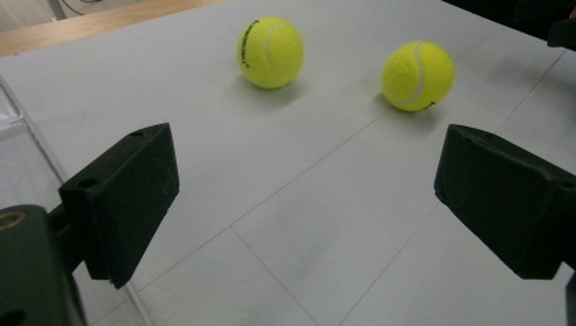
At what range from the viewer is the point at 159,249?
18.2 centimetres

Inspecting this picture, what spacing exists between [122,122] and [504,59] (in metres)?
0.487

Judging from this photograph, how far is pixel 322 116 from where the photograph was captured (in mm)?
285

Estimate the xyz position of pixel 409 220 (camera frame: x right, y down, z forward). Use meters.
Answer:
(0.092, 0.043, 0.218)

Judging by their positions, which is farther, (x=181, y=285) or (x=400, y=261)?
(x=400, y=261)

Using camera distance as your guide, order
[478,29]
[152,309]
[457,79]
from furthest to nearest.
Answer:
[478,29], [457,79], [152,309]

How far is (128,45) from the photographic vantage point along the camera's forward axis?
13.04 inches

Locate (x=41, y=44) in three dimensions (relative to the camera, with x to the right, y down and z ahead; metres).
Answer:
(-0.297, -0.144, 0.354)

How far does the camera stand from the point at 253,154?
0.797ft

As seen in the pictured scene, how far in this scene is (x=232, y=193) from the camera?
8.49 inches

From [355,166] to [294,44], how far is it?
12.5 centimetres

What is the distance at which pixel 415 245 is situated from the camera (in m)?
0.205

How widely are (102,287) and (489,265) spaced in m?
0.247

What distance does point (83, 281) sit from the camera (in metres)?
0.165

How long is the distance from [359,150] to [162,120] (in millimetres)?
175

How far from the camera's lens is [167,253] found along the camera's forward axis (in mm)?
181

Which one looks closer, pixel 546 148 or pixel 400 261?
pixel 400 261

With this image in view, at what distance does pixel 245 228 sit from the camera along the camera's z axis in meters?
0.198

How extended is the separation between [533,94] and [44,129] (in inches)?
20.27

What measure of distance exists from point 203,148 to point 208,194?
47 mm

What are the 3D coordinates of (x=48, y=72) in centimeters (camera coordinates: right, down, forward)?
(-23.3, -8.8, 28.5)

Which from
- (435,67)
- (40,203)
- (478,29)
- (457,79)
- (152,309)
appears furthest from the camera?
(478,29)

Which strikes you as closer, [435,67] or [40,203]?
[40,203]
